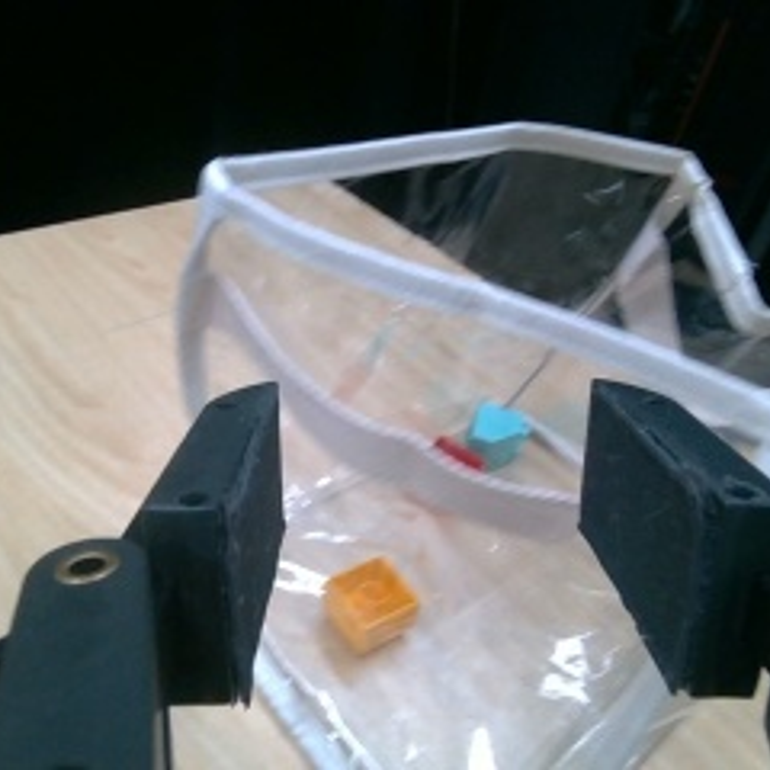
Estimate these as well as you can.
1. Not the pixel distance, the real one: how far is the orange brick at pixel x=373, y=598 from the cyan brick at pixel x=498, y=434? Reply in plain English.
0.135m or so.
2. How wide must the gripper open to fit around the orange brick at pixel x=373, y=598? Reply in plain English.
Looks like 0.040m.
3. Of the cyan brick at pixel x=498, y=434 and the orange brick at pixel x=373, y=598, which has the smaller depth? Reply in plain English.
That would be the orange brick.
